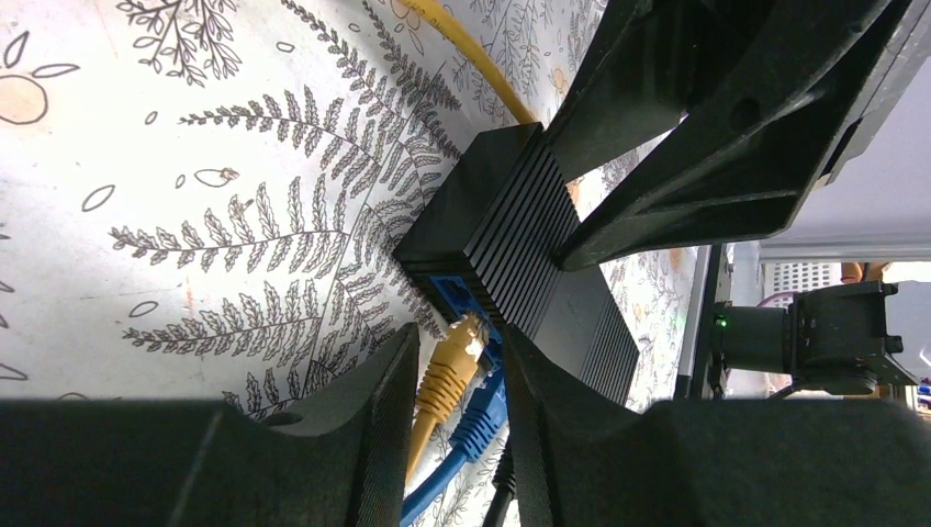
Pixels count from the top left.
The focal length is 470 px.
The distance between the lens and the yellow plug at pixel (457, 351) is 5.9 in.
